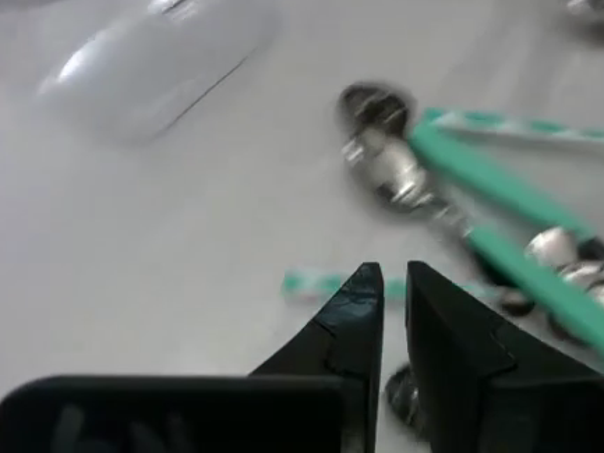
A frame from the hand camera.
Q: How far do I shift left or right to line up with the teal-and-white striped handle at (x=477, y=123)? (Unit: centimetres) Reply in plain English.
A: I need to move sideways to line up with the teal-and-white striped handle at (x=477, y=123), and the move is 6.8 cm right.
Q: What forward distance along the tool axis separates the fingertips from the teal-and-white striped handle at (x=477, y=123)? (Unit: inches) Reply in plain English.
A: Along the gripper's pointing direction, the teal-and-white striped handle at (x=477, y=123) lies ahead of the fingertips by 6.7 in.
